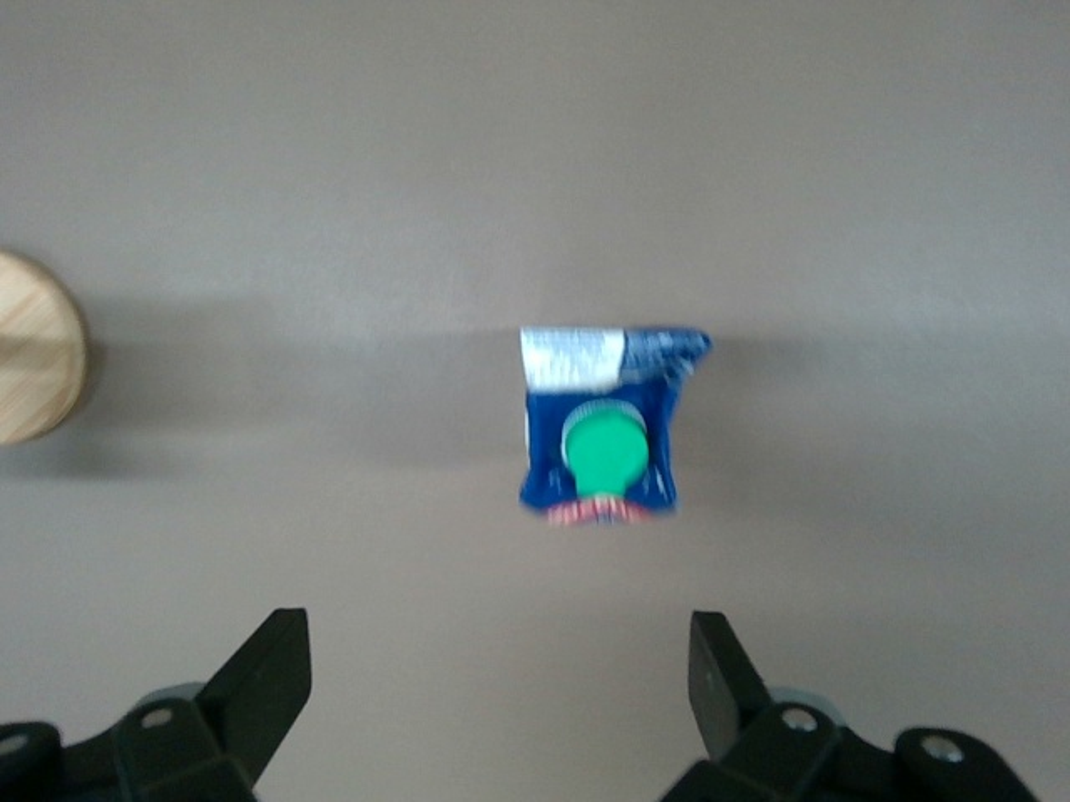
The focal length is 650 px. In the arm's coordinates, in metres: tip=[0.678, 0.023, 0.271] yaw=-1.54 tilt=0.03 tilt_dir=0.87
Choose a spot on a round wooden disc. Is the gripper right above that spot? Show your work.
Round wooden disc: pixel (30, 348)
Going straight down, the gripper lands at: (533, 471)
Offset right in the image ≈ -0.330 m
Offset up in the image ≈ 0.090 m
Image right, in the arm's axes = (cos(yaw), sin(yaw)) = (cos(-1.54), sin(-1.54)) = (0.031, -1.000)
Image up, in the arm's axes = (-sin(yaw), cos(yaw)) = (1.000, 0.031)
Move = offset right × image right + offset up × image up = -0.330 × (0.031, -1.000) + 0.090 × (1.000, 0.031) = (0.080, 0.333) m
New position = tip + move = (0.678, 0.023) + (0.080, 0.333) = (0.758, 0.356) m
Length of the move = √(0.080² + 0.333²) = 0.342 m
Lined up (within 0.02 m)? 0.342 ≥ 0.02, so no
